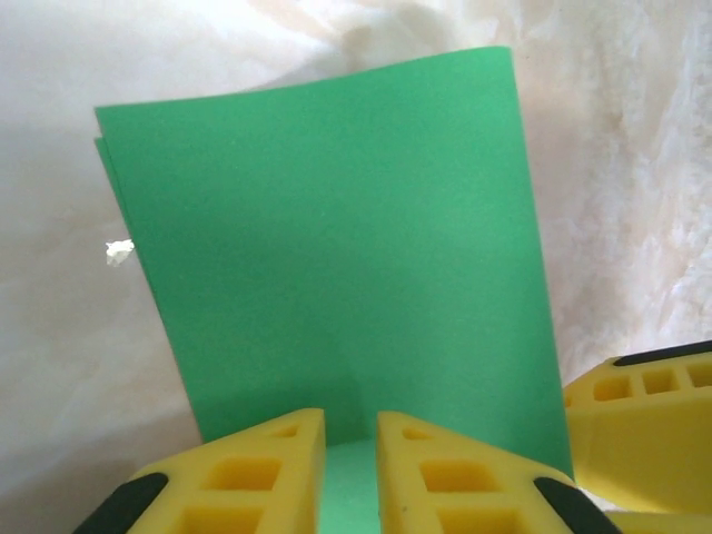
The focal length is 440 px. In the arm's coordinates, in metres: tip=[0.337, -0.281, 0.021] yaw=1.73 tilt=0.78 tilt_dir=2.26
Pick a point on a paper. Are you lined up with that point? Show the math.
Paper: pixel (335, 223)
Where the gripper would land if lowered vertically: (352, 430)
Error right in the picture: about -0.003 m
Error up in the picture: about 0.044 m
Picture right, in the arm's axes = (cos(yaw), sin(yaw)) = (cos(1.73), sin(1.73)) = (-0.159, 0.987)
Picture up, in the arm's axes = (-sin(yaw), cos(yaw)) = (-0.987, -0.159)
Move = error right * picture right + error up * picture up = -0.003 * (-0.159, 0.987) + 0.044 * (-0.987, -0.159) = (-0.043, -0.010) m
Goal = tip + move = (0.337, -0.281) + (-0.043, -0.010) = (0.294, -0.291) m
Length of the move = sqrt((-0.043)^2 + (-0.010)^2) = 0.044 m
Lined up (within 0.02 m)? 0.044 >= 0.02, so no
